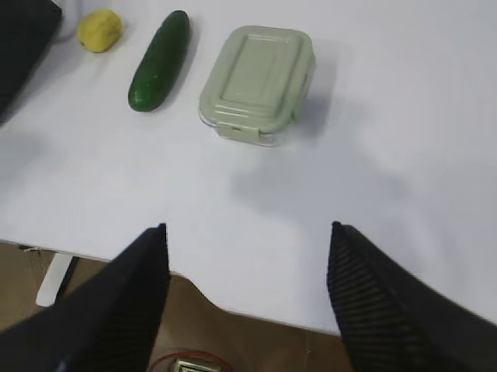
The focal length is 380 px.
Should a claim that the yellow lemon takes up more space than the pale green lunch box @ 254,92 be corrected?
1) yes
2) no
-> 1)
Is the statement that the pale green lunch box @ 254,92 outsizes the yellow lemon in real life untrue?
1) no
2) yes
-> 1)
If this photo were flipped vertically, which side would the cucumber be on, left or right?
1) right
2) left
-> 2)
